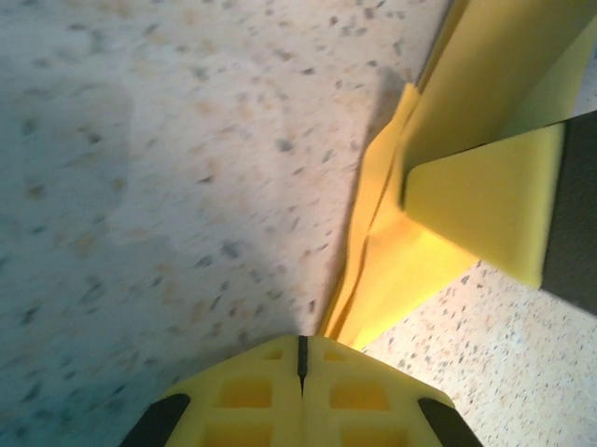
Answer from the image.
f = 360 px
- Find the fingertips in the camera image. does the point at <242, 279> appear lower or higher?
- higher
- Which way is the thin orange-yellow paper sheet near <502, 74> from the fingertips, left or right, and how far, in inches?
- 2.7 inches to the right
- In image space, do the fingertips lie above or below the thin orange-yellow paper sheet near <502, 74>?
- below
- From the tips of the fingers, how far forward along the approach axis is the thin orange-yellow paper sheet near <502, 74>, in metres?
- ~0.068 metres
